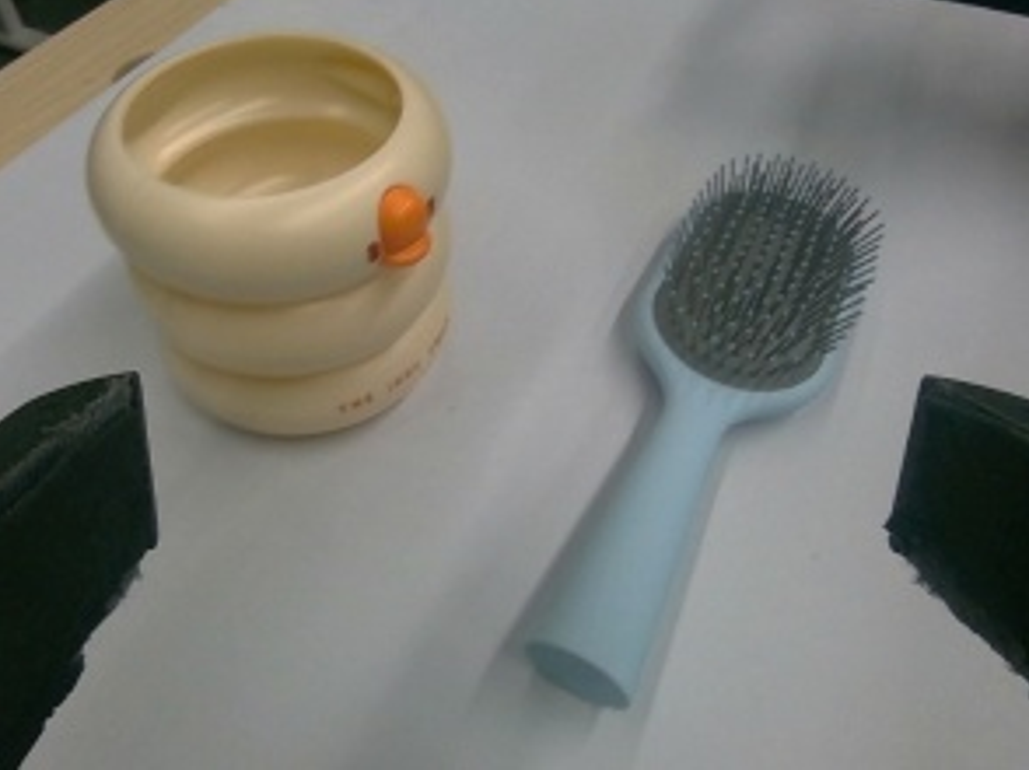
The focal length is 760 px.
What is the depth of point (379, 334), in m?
0.230
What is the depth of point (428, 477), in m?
0.254
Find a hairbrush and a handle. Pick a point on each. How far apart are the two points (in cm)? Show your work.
Hairbrush: pixel (761, 278), depth ≈ 27.0 cm
Handle: pixel (596, 628), depth ≈ 19.5 cm
Offset in the image plane ≈ 12.1 cm
Depth offset = 27.0 − 19.5 = 7.5 cm
Total distance = √(offset in the image plane² + depth offset²) = √(12.1² + 7.5²) = 14.2 cm
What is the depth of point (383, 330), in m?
0.230
